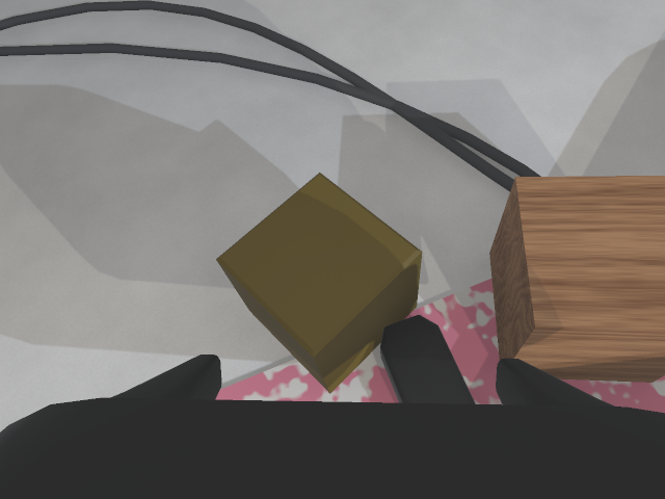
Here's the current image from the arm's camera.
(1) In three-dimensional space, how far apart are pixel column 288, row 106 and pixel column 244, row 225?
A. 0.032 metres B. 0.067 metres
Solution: B
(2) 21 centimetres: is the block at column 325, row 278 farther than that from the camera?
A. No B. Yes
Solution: A
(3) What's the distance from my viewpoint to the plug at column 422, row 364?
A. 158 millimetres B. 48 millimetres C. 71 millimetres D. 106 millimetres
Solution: A
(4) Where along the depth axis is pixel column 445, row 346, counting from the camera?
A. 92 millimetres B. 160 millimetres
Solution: B
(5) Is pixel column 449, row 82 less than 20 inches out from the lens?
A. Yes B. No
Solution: A
